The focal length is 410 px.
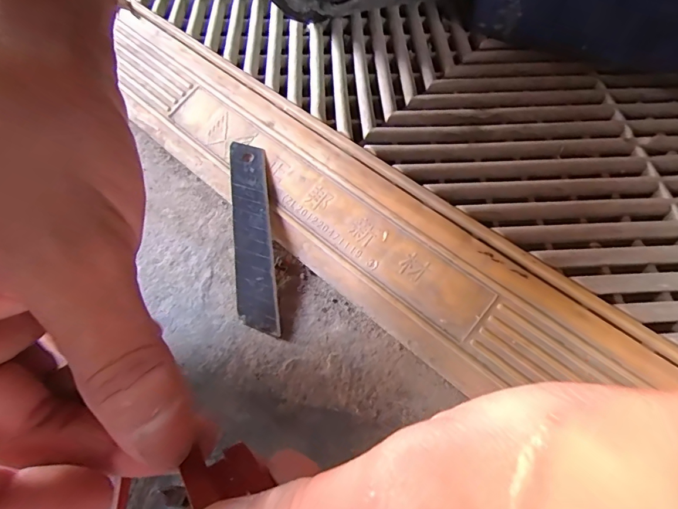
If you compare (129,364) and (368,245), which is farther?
(368,245)

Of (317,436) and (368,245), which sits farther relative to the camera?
(368,245)

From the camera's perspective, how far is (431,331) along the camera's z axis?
16.3 cm

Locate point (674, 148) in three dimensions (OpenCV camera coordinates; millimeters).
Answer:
(170, -54, 207)

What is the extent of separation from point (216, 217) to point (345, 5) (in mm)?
138

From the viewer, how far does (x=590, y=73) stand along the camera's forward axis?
0.760 ft

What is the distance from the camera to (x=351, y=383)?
15.8 cm

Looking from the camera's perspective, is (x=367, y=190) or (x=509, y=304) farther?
(x=367, y=190)

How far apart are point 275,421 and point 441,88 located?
0.192 m

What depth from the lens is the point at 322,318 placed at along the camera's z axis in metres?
0.173

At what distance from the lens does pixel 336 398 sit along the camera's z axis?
0.507 feet

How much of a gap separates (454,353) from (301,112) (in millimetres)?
142

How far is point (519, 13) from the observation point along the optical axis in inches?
8.71

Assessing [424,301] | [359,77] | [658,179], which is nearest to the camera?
[424,301]

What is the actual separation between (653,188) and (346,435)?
179 millimetres

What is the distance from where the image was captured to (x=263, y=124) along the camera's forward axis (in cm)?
21.1

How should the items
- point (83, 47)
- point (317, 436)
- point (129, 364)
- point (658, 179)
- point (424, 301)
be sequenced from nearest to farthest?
point (129, 364) < point (83, 47) < point (317, 436) < point (424, 301) < point (658, 179)

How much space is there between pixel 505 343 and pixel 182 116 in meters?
0.197

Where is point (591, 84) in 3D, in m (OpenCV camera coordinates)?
(0.142, -0.096, 0.230)

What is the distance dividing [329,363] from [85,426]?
0.271 ft

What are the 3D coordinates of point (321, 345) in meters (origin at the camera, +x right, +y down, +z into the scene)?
(-0.007, 0.037, 0.166)

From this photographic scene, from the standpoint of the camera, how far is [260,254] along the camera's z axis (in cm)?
18.1

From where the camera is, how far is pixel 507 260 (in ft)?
0.544
